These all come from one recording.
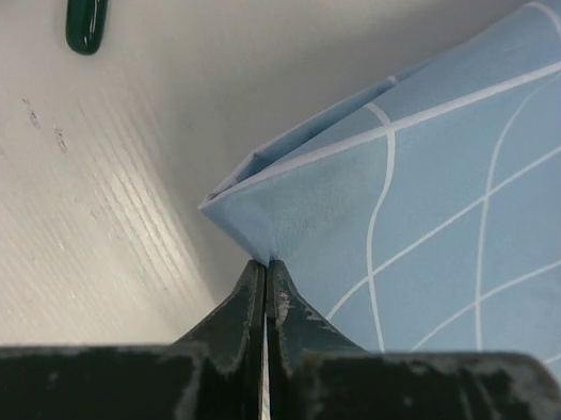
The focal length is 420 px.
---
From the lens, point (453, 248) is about 23.2 cm away.
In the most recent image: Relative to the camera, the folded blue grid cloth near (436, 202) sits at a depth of 21.6 cm.
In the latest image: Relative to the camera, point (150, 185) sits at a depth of 20.5 cm.
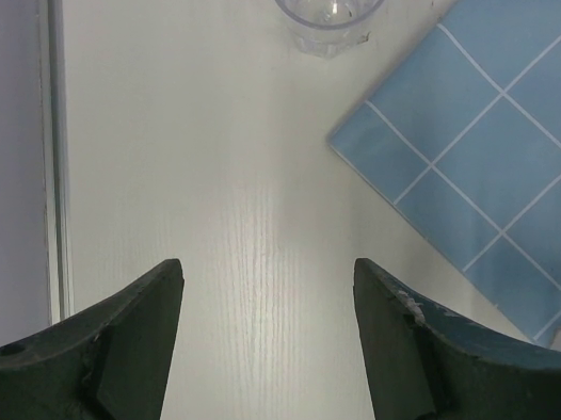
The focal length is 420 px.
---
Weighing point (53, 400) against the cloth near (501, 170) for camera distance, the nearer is point (53, 400).
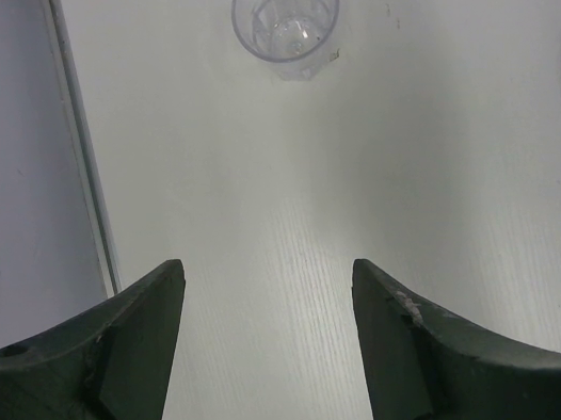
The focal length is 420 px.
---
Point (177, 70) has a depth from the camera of 42.4 cm.
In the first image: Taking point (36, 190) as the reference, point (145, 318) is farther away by 3.4 cm.
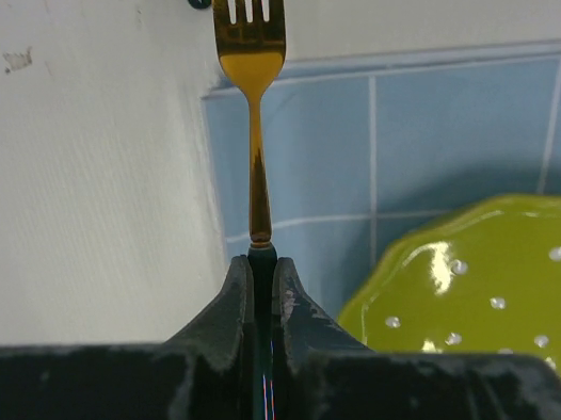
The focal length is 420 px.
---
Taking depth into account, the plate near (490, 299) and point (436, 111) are 10.6 cm apart.
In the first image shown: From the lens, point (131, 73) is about 18.6 cm away.
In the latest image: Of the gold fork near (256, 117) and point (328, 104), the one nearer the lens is the gold fork near (256, 117).
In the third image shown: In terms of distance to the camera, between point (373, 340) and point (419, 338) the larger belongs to point (373, 340).
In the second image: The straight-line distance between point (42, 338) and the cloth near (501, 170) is 36.2 cm.
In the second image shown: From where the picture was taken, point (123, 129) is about 37.2 cm away.
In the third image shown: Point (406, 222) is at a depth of 39.1 cm.
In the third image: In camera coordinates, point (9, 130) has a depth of 40.3 cm.
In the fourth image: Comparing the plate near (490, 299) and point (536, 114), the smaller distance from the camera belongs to point (536, 114).
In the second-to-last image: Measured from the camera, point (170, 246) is 43.1 cm away.
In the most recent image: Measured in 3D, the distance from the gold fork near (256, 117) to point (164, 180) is 10.0 cm.
